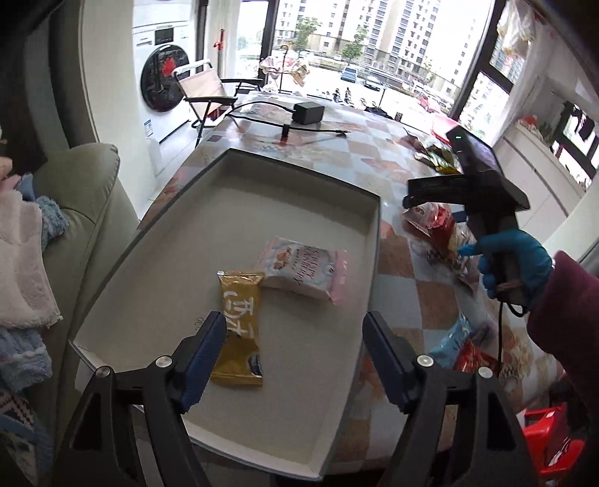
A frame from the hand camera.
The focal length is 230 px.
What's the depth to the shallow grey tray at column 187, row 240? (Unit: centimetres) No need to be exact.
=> About 22 cm.
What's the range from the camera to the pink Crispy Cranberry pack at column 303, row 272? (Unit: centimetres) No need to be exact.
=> About 19 cm.
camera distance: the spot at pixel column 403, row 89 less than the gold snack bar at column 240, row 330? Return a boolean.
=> False
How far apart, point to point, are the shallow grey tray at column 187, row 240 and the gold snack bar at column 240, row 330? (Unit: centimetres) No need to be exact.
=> About 12 cm.
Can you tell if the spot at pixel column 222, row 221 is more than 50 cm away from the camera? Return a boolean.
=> False
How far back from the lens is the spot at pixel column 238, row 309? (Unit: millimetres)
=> About 167 mm.
